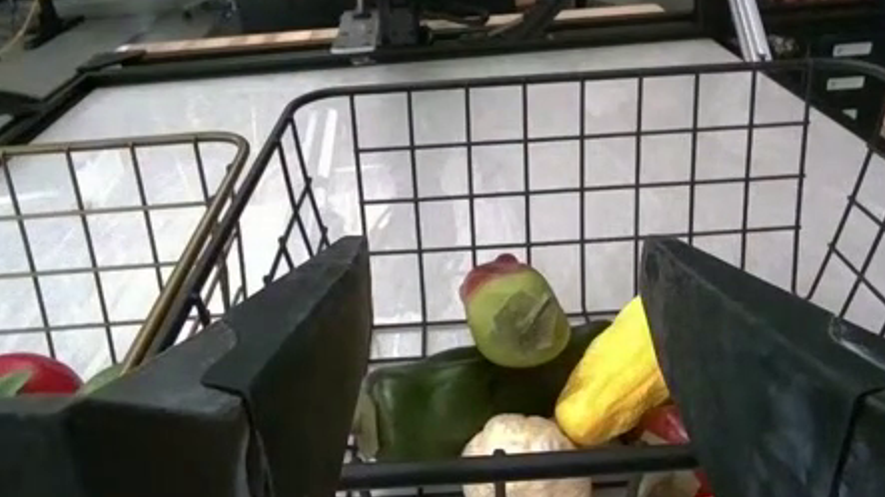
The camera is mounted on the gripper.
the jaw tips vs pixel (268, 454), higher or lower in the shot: higher
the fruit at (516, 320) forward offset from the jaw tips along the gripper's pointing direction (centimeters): 10.7
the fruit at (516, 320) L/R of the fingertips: right
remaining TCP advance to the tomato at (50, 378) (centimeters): 9.9
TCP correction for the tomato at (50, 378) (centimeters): 15.8 to the left / 10.4 down
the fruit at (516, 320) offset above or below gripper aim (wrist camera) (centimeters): 8.3 down
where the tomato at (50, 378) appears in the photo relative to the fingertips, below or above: below
